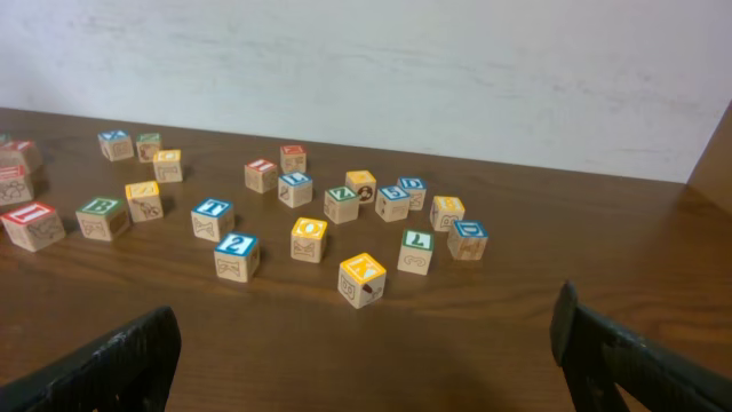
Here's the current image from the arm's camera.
Question: If the big red-framed cube located at column 260, row 171 and the wooden cube located at column 34, row 227 were swept leftward together in the camera's view, which of the big red-framed cube located at column 260, row 171 or the wooden cube located at column 34, row 227 would be at the back, liable to be bumped from behind?
Answer: the big red-framed cube

Question: From the camera's view, a person staring at the yellow-topped cube located at column 361, row 274 hears 'look at the wooden cube located at column 34, row 227'. Which way do they turn, right or left?
Answer: left

Question: If rows were numbered upward starting from the bottom edge, which of the yellow-topped cube located at column 361, row 274 or the big red-framed cube located at column 260, row 171 would be in a lower-numbered row?
Answer: the yellow-topped cube

